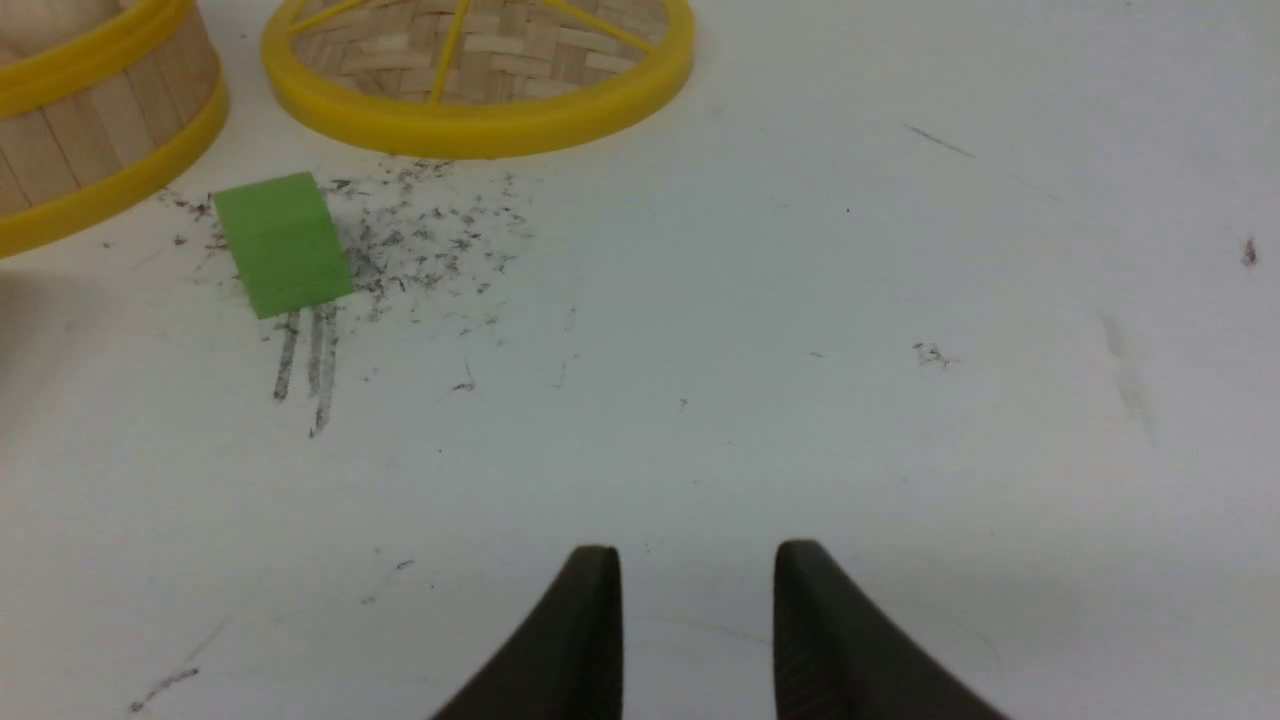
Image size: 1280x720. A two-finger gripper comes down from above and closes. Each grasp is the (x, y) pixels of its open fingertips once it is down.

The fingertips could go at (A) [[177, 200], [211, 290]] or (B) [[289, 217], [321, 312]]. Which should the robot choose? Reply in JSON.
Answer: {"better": "B", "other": "slips"}

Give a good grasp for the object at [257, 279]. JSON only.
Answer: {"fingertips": [[209, 285], [368, 244]]}

